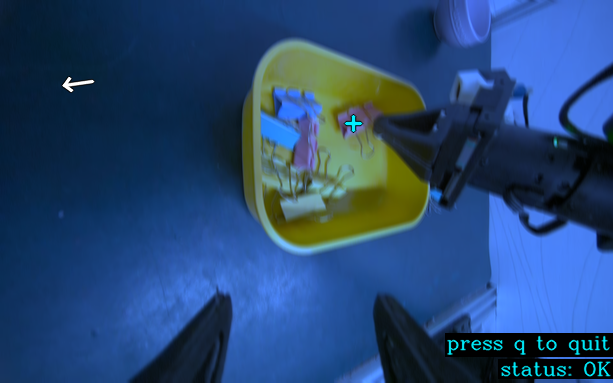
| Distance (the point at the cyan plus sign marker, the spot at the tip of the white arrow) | 249 millimetres |
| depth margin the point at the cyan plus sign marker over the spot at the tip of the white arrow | 118 millimetres |
